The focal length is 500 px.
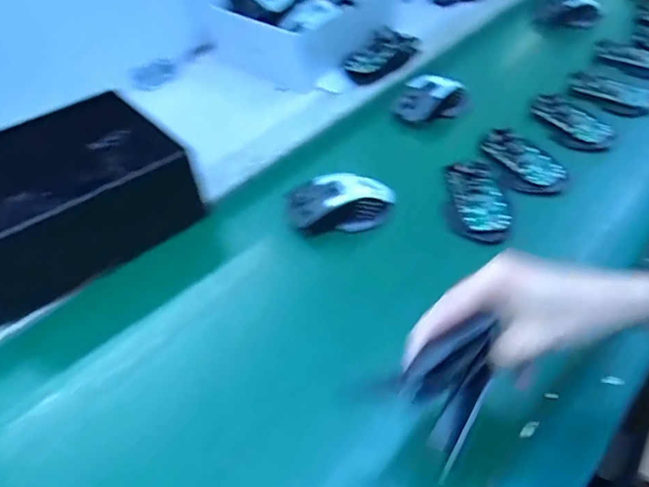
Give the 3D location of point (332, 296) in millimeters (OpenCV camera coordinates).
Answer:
(9, 53, 511)

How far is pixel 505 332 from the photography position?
302mm

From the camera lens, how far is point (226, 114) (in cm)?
69.7

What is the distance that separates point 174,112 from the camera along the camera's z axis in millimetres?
737

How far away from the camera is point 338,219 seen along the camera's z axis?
53.7 centimetres

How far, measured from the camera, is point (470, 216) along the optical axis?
0.531m

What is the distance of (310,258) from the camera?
1.731 feet

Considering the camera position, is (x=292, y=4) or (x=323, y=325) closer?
(x=323, y=325)

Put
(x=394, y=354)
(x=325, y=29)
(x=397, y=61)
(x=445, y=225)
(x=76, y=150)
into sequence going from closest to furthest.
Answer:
(x=394, y=354) < (x=445, y=225) < (x=76, y=150) < (x=325, y=29) < (x=397, y=61)

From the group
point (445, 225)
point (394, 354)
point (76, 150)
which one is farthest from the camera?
point (76, 150)

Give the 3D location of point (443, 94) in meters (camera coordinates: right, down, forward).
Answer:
(0.156, -0.194, 0.650)

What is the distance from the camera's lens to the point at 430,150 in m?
0.614

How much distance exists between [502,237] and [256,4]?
0.484 metres

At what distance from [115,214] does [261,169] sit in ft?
0.561

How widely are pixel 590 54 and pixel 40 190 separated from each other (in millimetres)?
779

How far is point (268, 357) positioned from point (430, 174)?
0.271 meters

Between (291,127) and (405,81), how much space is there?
0.166 metres

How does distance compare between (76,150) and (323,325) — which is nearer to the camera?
(323,325)

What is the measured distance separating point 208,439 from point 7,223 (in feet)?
1.051

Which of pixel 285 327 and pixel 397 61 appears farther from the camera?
pixel 397 61

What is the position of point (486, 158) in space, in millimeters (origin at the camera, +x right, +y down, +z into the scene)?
(193, -100, 587)

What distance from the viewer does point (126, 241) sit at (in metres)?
0.603

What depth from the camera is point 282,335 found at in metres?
0.484
